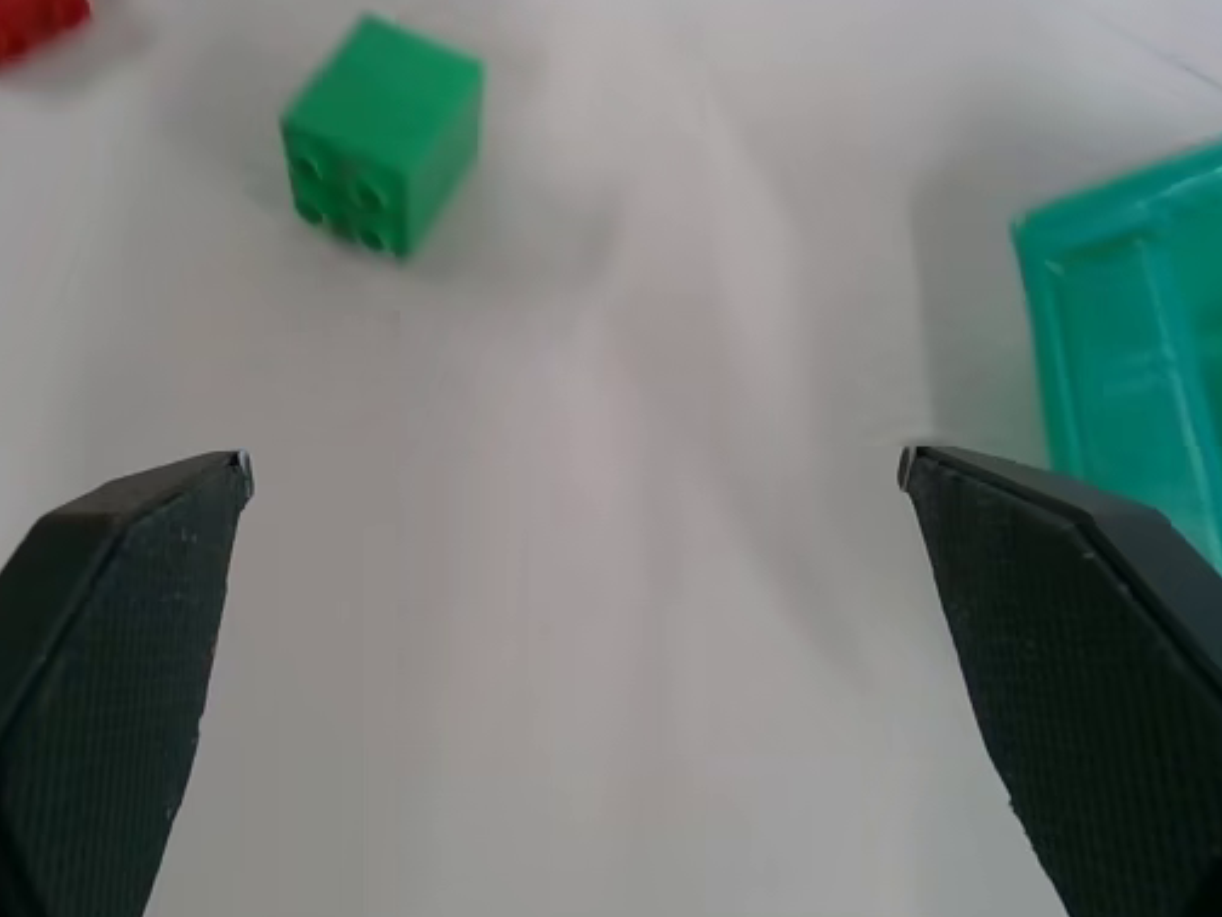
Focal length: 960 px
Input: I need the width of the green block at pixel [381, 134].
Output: From the image, the width of the green block at pixel [381, 134] is estimated at 4.1 cm.
